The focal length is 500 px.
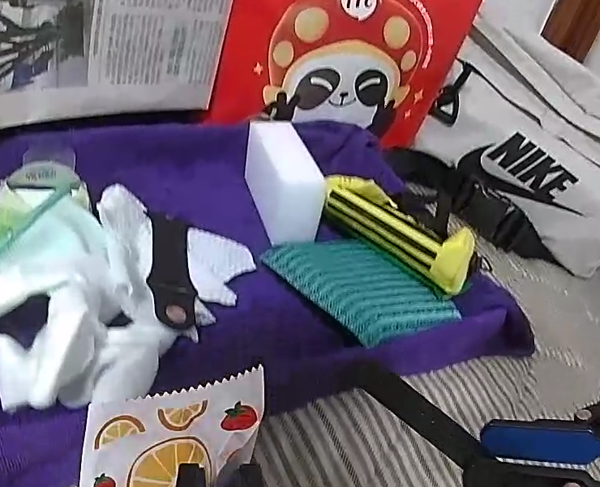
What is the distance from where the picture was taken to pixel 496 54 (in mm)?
444

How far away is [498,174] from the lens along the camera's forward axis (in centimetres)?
47.5

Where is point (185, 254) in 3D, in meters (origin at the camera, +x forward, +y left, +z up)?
(0.278, 0.065, -0.005)

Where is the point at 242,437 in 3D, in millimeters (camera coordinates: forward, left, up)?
(123, 15, -51)

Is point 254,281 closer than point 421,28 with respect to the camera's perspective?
Yes

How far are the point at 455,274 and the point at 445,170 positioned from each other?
227 mm

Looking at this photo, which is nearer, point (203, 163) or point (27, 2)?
point (27, 2)

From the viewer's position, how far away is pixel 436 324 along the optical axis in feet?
0.929

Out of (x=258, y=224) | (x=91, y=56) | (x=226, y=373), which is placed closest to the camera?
(x=226, y=373)

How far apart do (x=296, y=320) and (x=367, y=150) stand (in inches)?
7.73

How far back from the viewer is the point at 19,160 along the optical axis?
0.273 m

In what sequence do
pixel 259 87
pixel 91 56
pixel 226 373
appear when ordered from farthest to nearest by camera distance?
pixel 259 87, pixel 91 56, pixel 226 373

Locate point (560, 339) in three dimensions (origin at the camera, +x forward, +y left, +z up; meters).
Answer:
(0.401, -0.238, -0.072)

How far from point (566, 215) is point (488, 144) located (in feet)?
0.364

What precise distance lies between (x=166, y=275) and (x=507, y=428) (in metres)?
0.185

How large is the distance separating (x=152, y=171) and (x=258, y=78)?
0.359 feet

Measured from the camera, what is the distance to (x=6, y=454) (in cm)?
14.1

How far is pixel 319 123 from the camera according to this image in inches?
16.14

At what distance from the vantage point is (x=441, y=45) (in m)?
0.422

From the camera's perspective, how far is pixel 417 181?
1.630 ft

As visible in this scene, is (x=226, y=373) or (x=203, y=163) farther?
(x=203, y=163)

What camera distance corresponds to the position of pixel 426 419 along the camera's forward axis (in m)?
0.192

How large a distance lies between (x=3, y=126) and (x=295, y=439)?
249 millimetres
